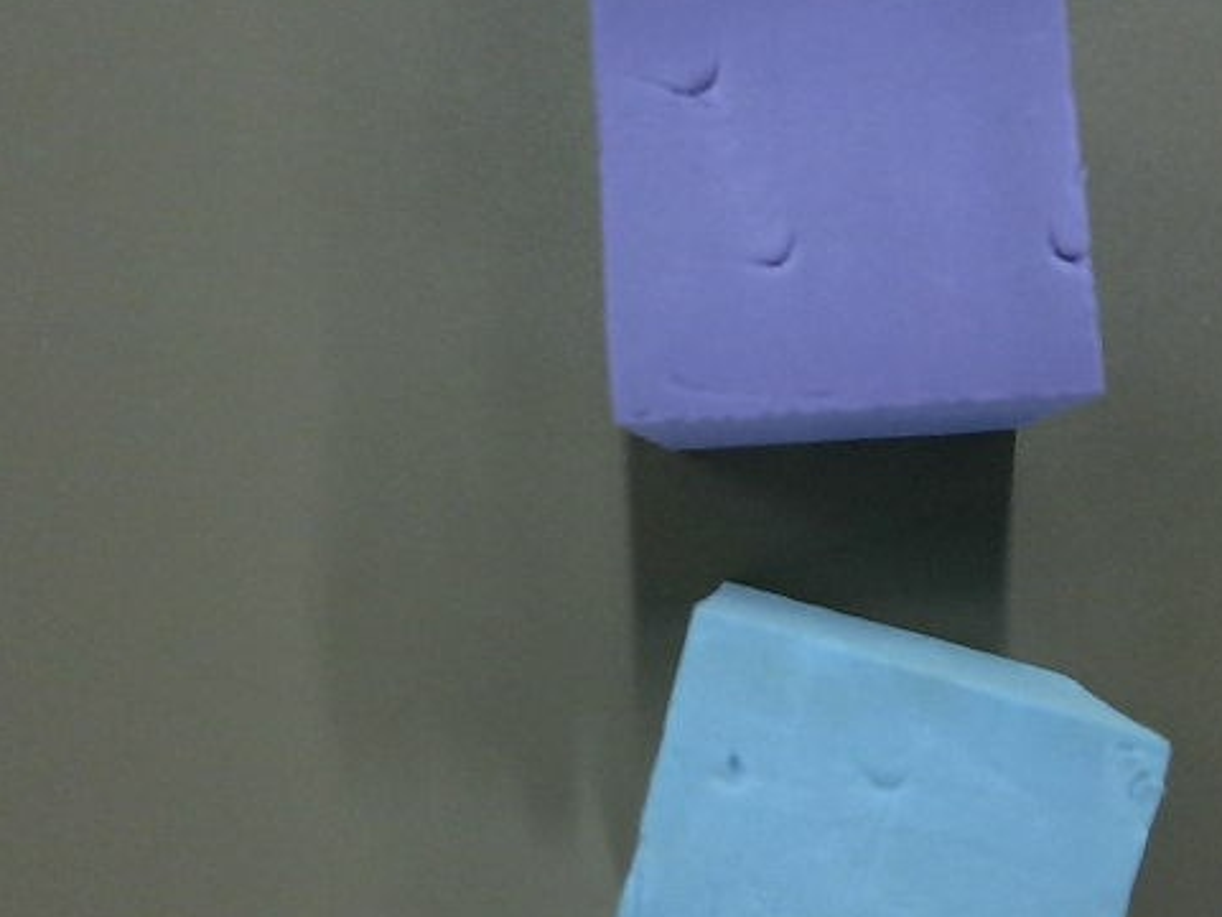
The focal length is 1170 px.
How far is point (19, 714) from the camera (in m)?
0.206
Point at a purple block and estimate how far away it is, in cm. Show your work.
Pixel: (849, 217)
Opposite edges: (605, 209), (1082, 178)
Size in pixels = √((1082 - 605)² + (209 - 178)²) = 478 px
True size ≈ 6.0 cm
Depth = focal length × true size / size in pixels = 1170 × 6.0 / 478 = 14.7 cm
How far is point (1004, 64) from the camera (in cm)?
14.9
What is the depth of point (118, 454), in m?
0.209
